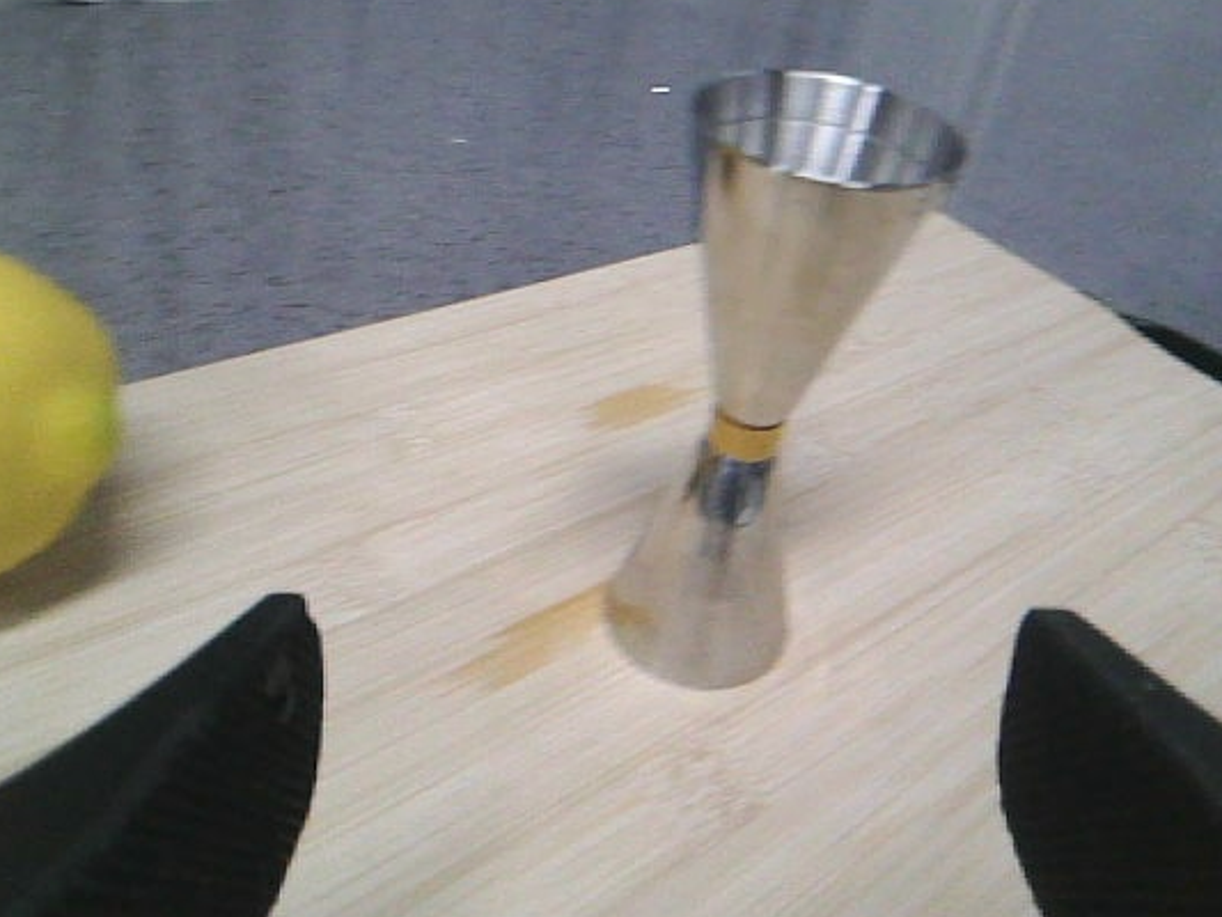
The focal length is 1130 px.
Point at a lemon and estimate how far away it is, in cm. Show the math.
Position in the image: (26, 358)
Edge pixels: (28, 267), (28, 555)
Size in the image = 555 - 267 = 288 px
Physical size: about 5.4 cm
Depth = focal length * physical size / size in the image = 1130 * 5.4 / 288 = 21.2 cm
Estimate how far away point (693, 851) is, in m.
0.20
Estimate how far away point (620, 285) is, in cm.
36.0
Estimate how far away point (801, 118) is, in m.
0.20
